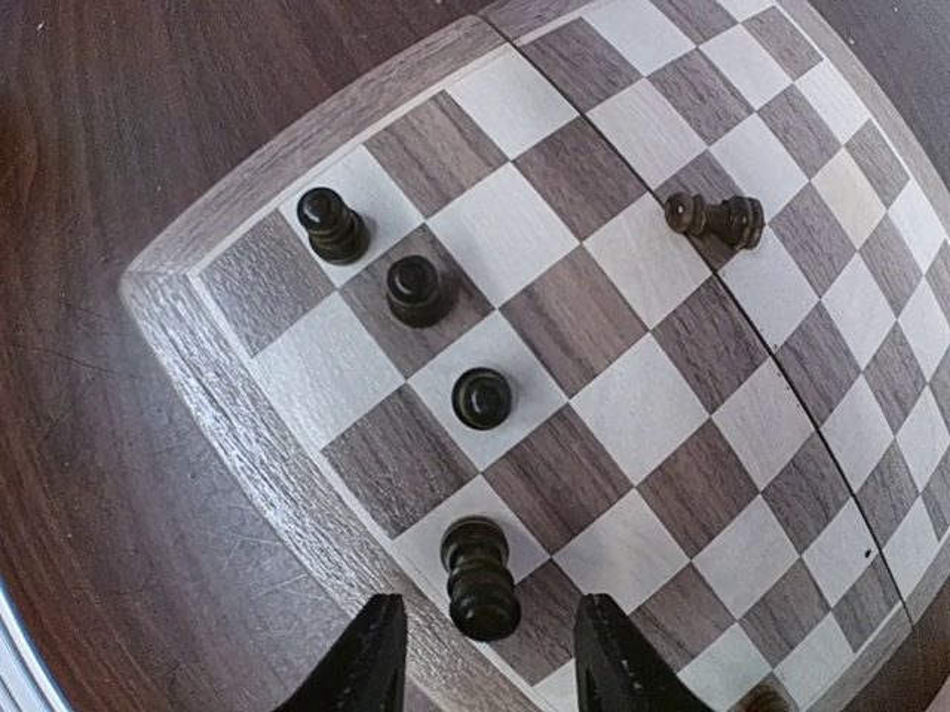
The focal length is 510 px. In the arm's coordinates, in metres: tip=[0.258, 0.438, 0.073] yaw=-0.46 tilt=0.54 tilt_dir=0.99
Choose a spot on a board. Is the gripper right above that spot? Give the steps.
Board: at (717, 456)
Where the gripper would land: (490, 621)
Error right in the image ≈ 0.069 m
Error up in the image ≈ 0.028 m
Image right, in the arm's axes = (cos(yaw), sin(yaw)) = (cos(-0.46), sin(-0.46)) = (0.896, -0.444)
Image up, in the arm's axes = (-sin(yaw), cos(yaw)) = (0.444, 0.896)
Move = error right * image right + error up * image up = 0.069 * (0.896, -0.444) + 0.028 * (0.444, 0.896) = (0.074, -0.006) m
Goal = tip + move = (0.258, 0.438) + (0.074, -0.006) = (0.332, 0.432) m
Length of the move = sqrt(0.074^2 + (-0.006)^2) = 0.074 m
Lined up (within 0.02 m)? 0.074 >= 0.02, so no
